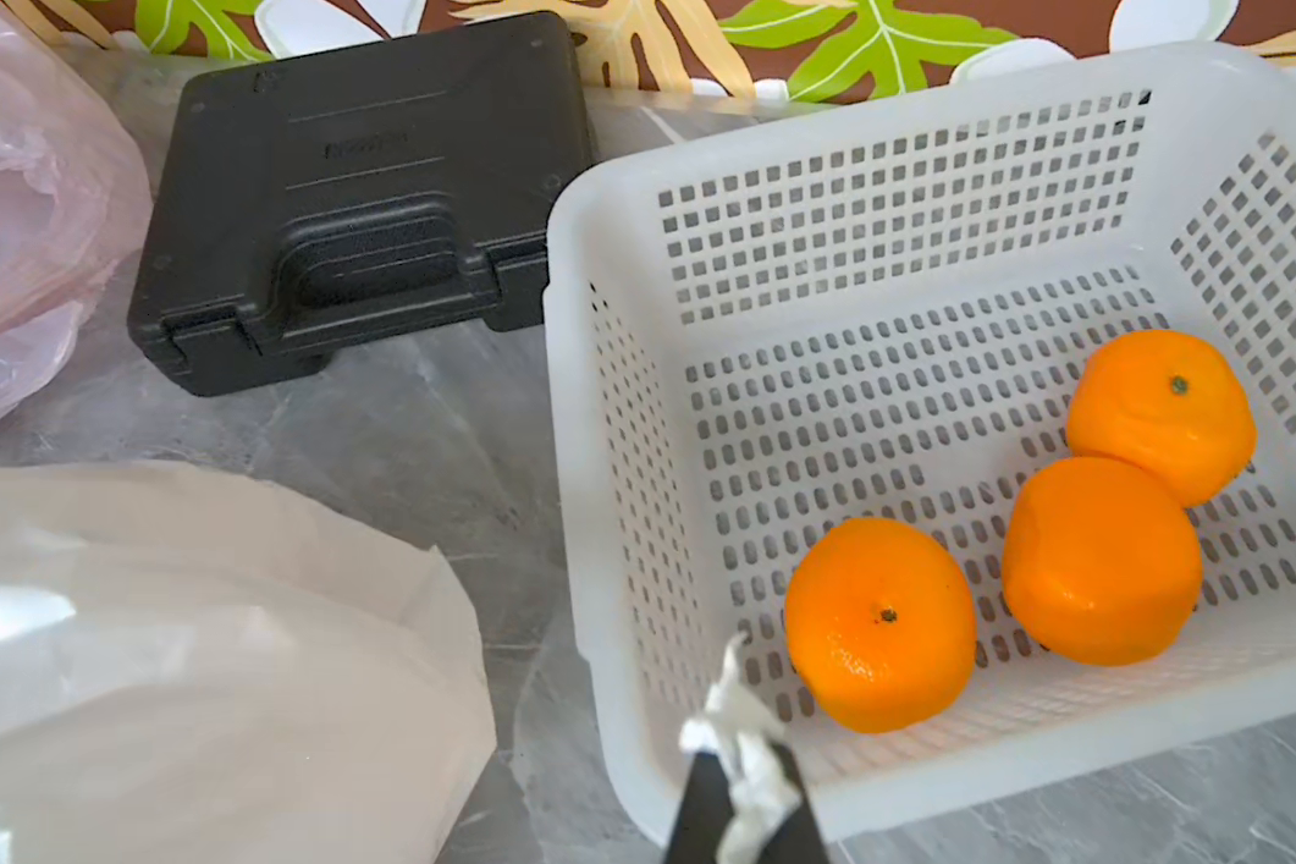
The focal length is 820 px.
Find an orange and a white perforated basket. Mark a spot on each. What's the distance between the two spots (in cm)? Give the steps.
Orange: at (877, 600), depth ≈ 30.8 cm
White perforated basket: at (836, 295), depth ≈ 44.0 cm
Gap in the image plane ≈ 11.0 cm
Depth gap = 44.0 - 30.8 = 13.2 cm
Distance = sqrt(gap in the image plane^2 + depth gap^2) = sqrt(11.0^2 + 13.2^2) = 17.2 cm
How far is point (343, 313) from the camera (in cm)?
41.8
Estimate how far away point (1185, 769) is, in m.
0.328
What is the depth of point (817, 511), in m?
0.385
